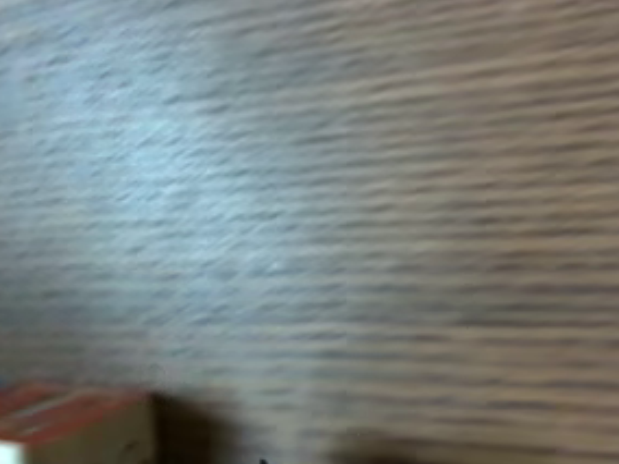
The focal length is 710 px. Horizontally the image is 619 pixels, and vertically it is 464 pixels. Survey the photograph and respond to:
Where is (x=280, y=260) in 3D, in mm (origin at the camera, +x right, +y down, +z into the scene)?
(-5, 4, 105)

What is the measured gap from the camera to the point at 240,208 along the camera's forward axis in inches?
4.24

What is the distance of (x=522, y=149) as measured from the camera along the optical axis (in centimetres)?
9.1

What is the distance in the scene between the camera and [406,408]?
0.10 m

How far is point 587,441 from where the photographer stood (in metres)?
0.09

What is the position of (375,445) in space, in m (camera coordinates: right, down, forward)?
(0.009, 0.031, 0.101)

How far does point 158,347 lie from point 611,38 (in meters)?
0.08

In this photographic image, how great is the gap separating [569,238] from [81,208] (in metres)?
0.08

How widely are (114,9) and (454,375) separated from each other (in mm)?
78

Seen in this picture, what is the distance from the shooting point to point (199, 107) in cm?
10.9

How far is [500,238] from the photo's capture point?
0.305 ft

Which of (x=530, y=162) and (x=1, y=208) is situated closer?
(x=530, y=162)

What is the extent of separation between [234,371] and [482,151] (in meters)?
0.05

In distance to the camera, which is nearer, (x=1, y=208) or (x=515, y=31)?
(x=515, y=31)

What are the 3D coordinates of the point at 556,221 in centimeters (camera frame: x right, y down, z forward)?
(3.1, -0.1, 9.0)

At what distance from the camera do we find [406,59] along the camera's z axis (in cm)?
9.6

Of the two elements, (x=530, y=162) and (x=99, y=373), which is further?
(x=99, y=373)

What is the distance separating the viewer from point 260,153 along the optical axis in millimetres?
106

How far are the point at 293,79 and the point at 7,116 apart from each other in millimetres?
57

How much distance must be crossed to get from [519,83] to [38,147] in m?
0.08

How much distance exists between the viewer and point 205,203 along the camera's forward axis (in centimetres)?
11.0
